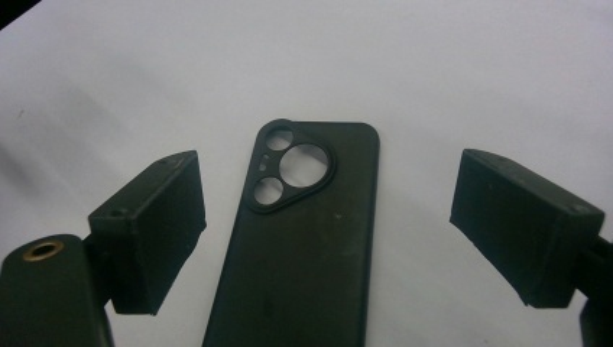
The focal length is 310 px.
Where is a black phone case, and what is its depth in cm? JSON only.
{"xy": [292, 294], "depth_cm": 15.2}
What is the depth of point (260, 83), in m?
0.234
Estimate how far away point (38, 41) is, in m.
0.339
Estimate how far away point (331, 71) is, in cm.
22.4
